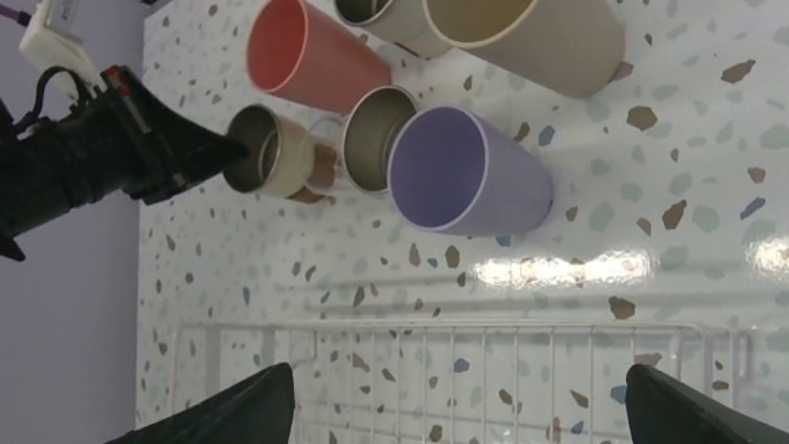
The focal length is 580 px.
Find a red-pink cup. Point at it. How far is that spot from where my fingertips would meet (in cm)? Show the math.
Where the fingertips would meet: pixel (458, 378), depth ≈ 14.9 cm
Red-pink cup: pixel (307, 61), depth ≈ 43.2 cm
Ahead = object depth - fingertip depth = 43.2 - 14.9 = 28.3 cm
Right of the fingertips ≈ -11.6 cm
Down from the fingertips ≈ -20.4 cm
Distance = √(ahead² + right² + down²) = √(28.3² + (-11.6)² + (-20.4)²) = 36.8 cm
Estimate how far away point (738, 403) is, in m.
0.344
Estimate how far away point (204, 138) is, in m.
0.484
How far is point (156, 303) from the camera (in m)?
0.751
